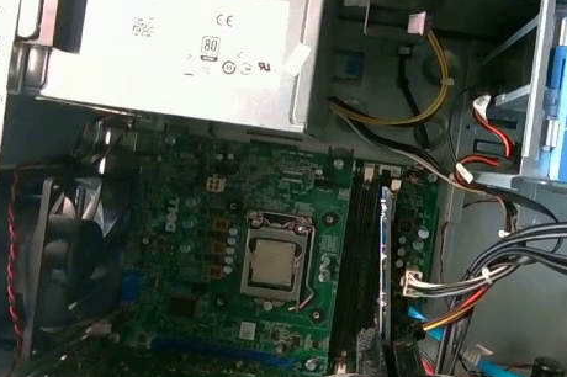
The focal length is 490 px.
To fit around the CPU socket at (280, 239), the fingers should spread 5.0 cm.
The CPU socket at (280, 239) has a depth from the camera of 37.2 cm.
